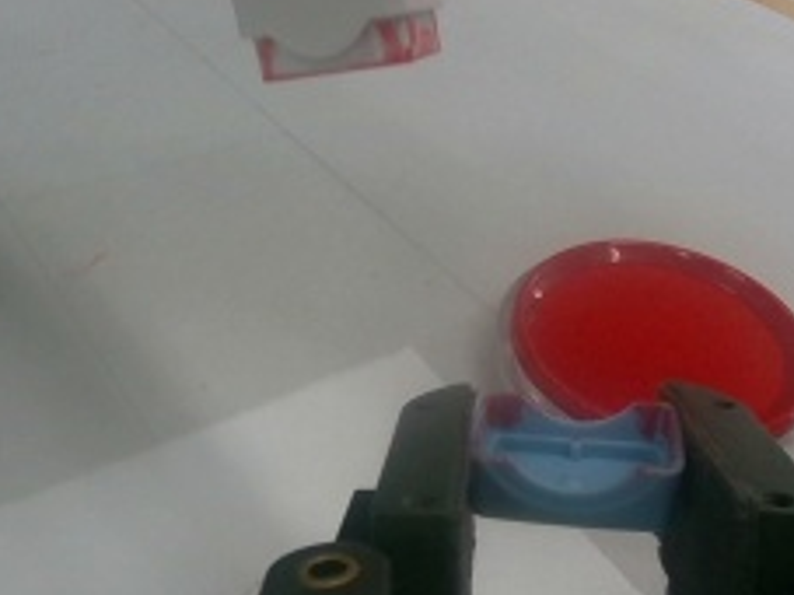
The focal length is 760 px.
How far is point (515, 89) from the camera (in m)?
0.305
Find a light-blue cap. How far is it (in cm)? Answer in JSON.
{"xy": [575, 456], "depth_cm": 8.0}
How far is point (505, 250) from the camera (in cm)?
22.9
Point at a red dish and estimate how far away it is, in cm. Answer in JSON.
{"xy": [666, 330], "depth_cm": 19.1}
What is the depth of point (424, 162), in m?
0.258
